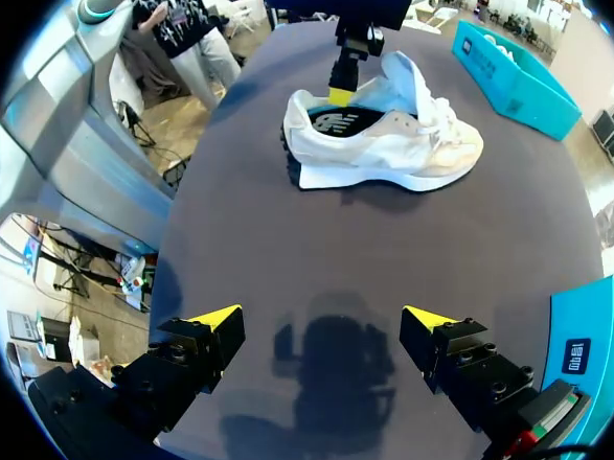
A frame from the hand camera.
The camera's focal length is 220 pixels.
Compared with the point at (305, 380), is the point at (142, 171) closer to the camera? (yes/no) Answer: no
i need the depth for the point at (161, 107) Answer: 78 inches
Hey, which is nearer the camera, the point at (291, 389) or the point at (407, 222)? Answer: the point at (291, 389)
